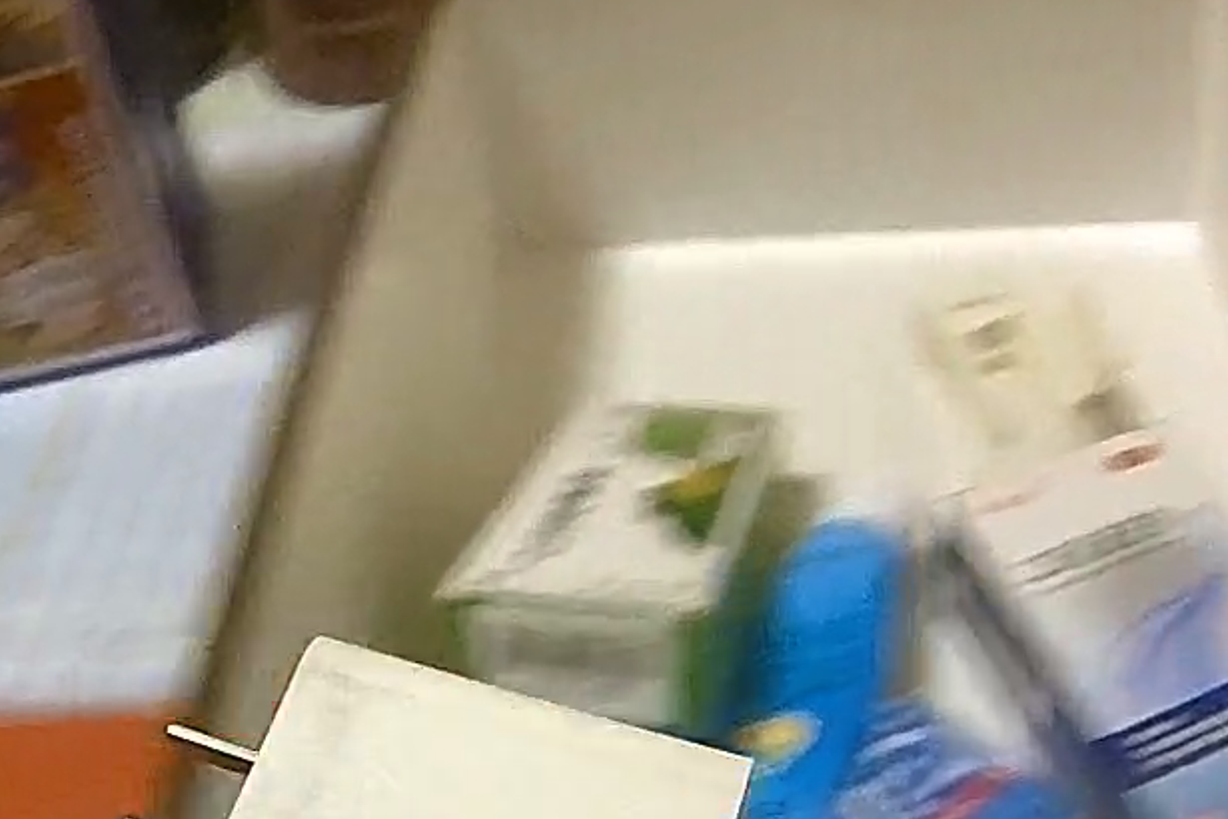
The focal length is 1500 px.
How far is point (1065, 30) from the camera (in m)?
0.42
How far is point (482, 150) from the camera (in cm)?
48.2
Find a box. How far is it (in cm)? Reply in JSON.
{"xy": [602, 590], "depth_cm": 31.1}
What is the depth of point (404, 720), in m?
0.14
